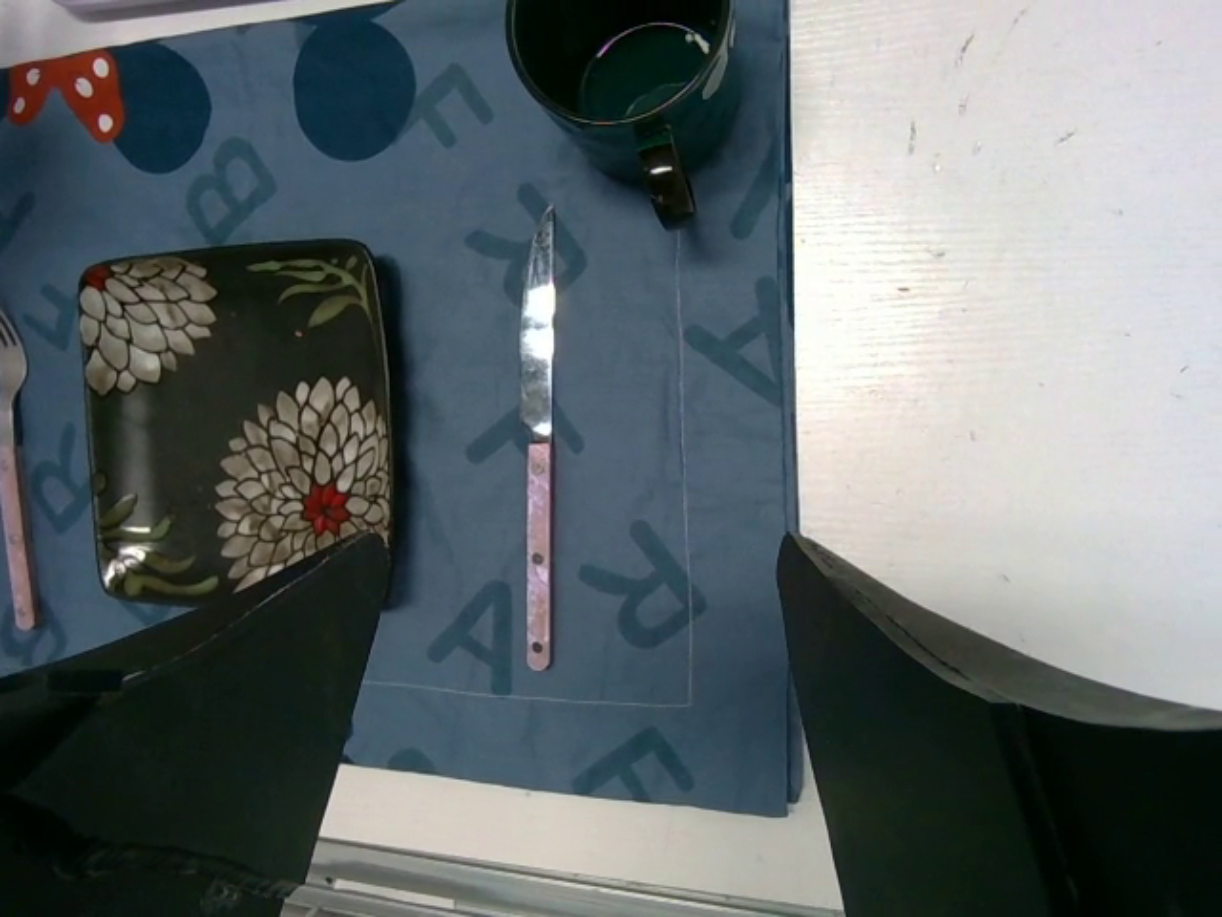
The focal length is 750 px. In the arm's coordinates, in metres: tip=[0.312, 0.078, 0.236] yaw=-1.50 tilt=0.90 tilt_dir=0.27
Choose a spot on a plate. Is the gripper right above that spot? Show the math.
Plate: pixel (239, 390)
Spot straight below the gripper: (712, 498)
Error right in the image ≈ -0.263 m
Error up in the image ≈ 0.056 m
Image right, in the arm's axes = (cos(yaw), sin(yaw)) = (cos(-1.50), sin(-1.50)) = (0.071, -0.997)
Image up, in the arm's axes = (-sin(yaw), cos(yaw)) = (0.997, 0.071)
Move = error right * image right + error up * image up = -0.263 * (0.071, -0.997) + 0.056 * (0.997, 0.071) = (0.037, 0.266) m
Goal = tip + move = (0.312, 0.078) + (0.037, 0.266) = (0.349, 0.344) m
Length of the move = sqrt(0.037^2 + 0.266^2) = 0.269 m
Lined up (within 0.02 m)? 0.269 >= 0.02, so no
